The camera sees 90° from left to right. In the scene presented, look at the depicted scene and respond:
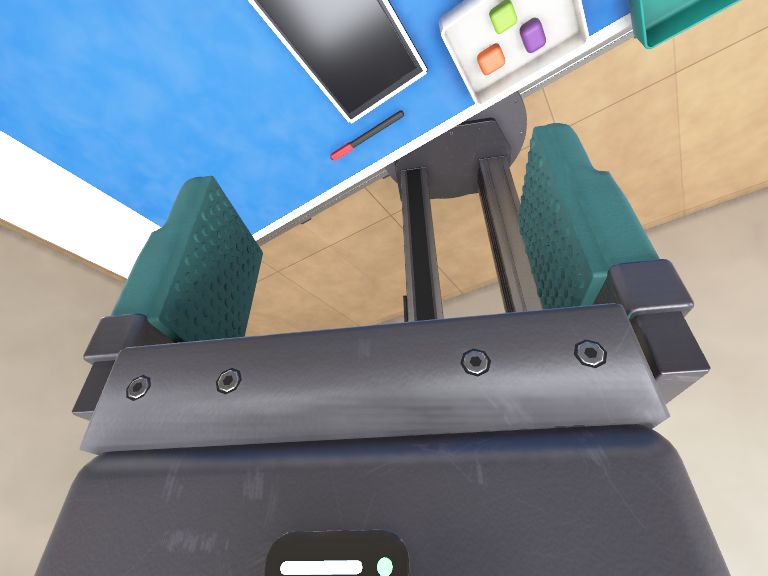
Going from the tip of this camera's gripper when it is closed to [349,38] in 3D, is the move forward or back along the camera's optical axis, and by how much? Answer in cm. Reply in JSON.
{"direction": "forward", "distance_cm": 33.5}

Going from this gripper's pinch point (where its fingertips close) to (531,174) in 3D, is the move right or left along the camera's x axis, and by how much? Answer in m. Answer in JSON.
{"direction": "right", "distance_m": 0.045}

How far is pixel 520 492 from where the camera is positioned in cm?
5.1

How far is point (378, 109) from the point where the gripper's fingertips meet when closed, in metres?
0.475

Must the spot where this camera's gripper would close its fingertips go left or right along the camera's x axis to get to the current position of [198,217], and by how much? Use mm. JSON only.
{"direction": "left", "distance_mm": 50}

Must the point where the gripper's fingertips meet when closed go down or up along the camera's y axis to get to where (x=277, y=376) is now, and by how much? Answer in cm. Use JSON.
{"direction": "down", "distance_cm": 4.5}

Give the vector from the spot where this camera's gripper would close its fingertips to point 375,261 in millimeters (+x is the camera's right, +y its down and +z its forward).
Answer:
(-41, -107, 1852)

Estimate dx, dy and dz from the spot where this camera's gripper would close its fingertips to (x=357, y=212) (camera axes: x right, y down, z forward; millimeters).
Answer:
(-114, -303, 1570)

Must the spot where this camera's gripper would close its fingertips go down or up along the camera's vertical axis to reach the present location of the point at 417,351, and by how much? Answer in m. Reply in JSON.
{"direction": "down", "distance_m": 0.040}

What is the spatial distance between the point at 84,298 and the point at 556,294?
2388 millimetres

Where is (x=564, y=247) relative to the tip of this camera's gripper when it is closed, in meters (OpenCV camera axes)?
(0.045, 0.020, -0.037)

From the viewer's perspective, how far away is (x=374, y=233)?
180.9cm

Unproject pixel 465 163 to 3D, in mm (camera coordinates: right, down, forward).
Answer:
(251, -383, 1186)

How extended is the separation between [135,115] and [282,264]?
1.457m

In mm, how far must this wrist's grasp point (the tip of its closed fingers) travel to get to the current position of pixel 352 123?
487

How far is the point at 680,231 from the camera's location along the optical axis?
171.3cm

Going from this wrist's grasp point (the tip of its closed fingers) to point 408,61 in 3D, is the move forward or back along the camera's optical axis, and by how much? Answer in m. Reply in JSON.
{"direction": "forward", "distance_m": 0.357}

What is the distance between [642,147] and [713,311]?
698 mm

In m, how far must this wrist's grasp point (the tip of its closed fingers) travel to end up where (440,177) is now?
1.161

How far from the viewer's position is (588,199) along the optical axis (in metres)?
0.087
